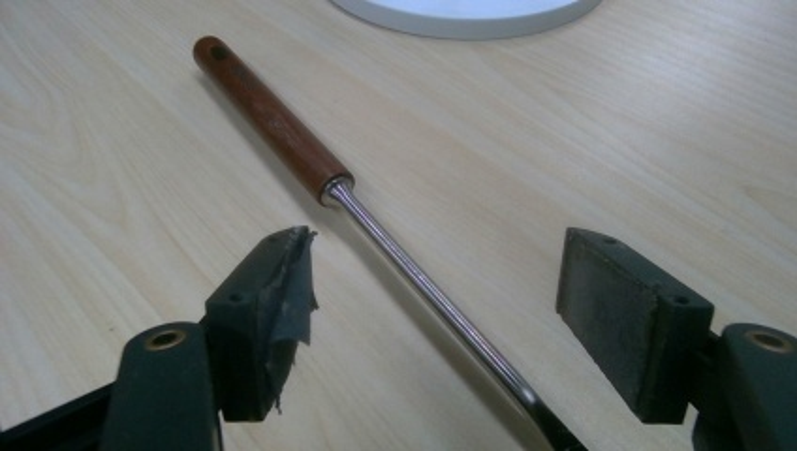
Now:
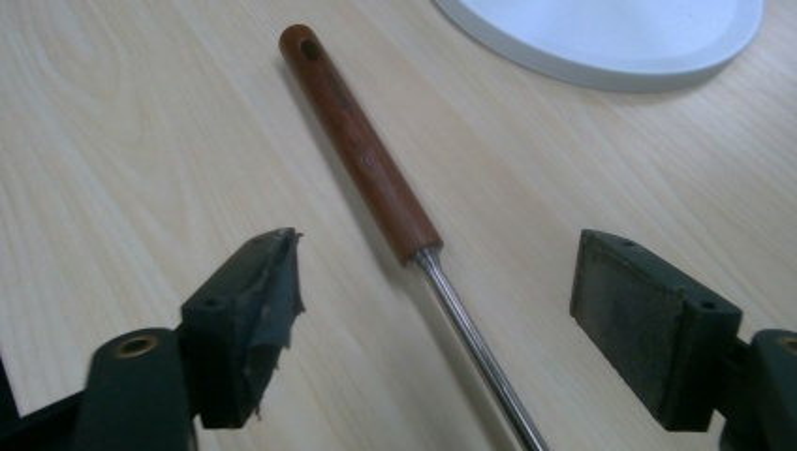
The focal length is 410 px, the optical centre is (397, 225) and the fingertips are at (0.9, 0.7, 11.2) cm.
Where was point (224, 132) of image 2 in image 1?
[155, 138]
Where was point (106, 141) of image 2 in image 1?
[48, 165]
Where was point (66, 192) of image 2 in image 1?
[15, 212]
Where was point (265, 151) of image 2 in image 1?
[194, 145]
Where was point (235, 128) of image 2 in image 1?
[165, 133]
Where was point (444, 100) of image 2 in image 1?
[350, 75]
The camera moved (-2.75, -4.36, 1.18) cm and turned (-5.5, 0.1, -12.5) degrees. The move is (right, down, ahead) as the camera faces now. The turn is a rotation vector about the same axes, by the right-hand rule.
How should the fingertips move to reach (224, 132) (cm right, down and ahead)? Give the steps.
Same point in image 1: (155, 138)
Lens distortion: small
With the camera's turn undone = (155, 138) rotated by (5.5, -0.1, 12.5) degrees = (176, 43)
Disparity in y = 43 − 132 = -89 px
Pixels from centre = 43 − 225 = -182 px
Depth = (focal length × move down − pixels from centre × move ahead) ÷ disparity = (410 × (-4.36) − (-182) × 1.18) ÷ (-89) = (-1787.6 − (-214.76)) ÷ (-89) = -1572.84 ÷ (-89) = 17.7 cm
Right of the camera = (x − centre x) × depth ÷ focal length = (224 − 397) × 17.7 ÷ 410 = -7.5 cm
Down from the camera = (y − centre y) × depth ÷ focal length = (132 − 225) × 17.7 ÷ 410 = -4.0 cm
From the fingertips = (right, down, depth) − fingertips = (-7.5, -4.0, 17.7) − (0.9, 0.7, 11.2) = (-8.4, -4.7, 6.5) cm
Would closing now pinch that exact spot? no
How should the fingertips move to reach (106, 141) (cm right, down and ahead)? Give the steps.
Same point in image 1: (48, 165)
Lens distortion: small
With the camera's turn undone = (48, 165) rotated by (5.5, -0.1, 12.5) degrees = (63, 47)
Disparity in y = 47 − 141 = -94 px
Pixels from centre = 47 − 225 = -178 px
Depth = (focal length × move down − pixels from centre × move ahead) ÷ disparity = (410 × (-4.36) − (-178) × 1.18) ÷ (-94) = (-1787.6 − (-210.04)) ÷ (-94) = -1577.56 ÷ (-94) = 16.8 cm
Right of the camera ≈ -12.1 cm
Down from the camera ≈ -3.5 cm
From the fingertips = (right, down, depth) − fingertips = (-12.1, -3.5, 16.8) − (0.9, 0.7, 11.2) = (-13.0, -4.2, 5.6) cm
Would closing now pinch that exact spot? no
